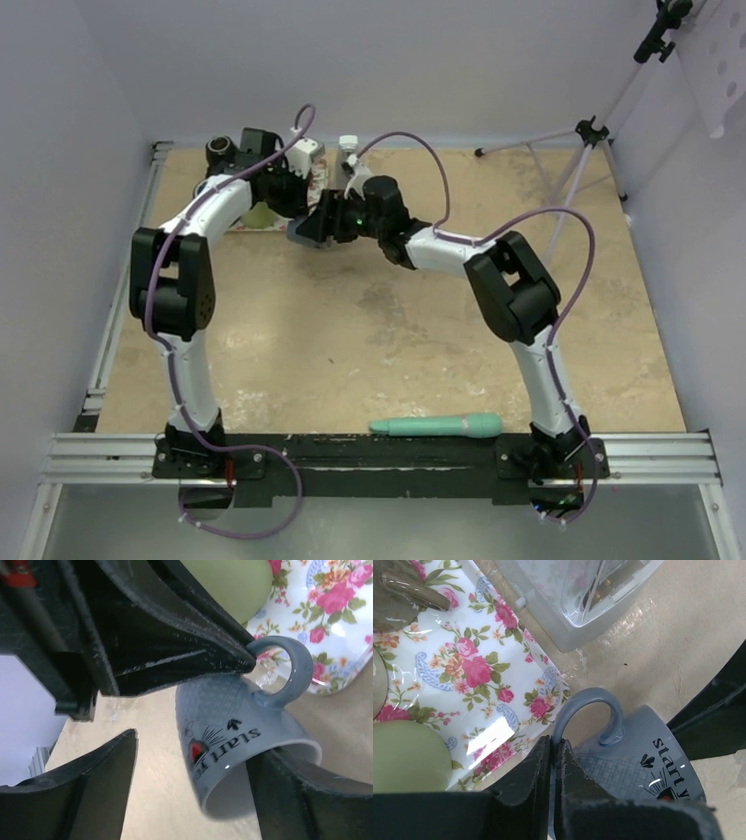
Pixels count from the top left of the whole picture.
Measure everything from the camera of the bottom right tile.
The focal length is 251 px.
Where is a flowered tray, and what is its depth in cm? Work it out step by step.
Location: (475, 671)
Endpoints: (378, 714), (514, 615)
Span in pixels = √((514 - 378)² + (714 - 615)²) = 168 px
Physical span ≈ 13.9 cm
Distance from the camera = focal length × physical span / span in pixels = 251 × 13.9 / 168 = 20.8 cm
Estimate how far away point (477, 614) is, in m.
0.21
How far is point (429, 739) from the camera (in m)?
0.20
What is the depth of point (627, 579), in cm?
15.5
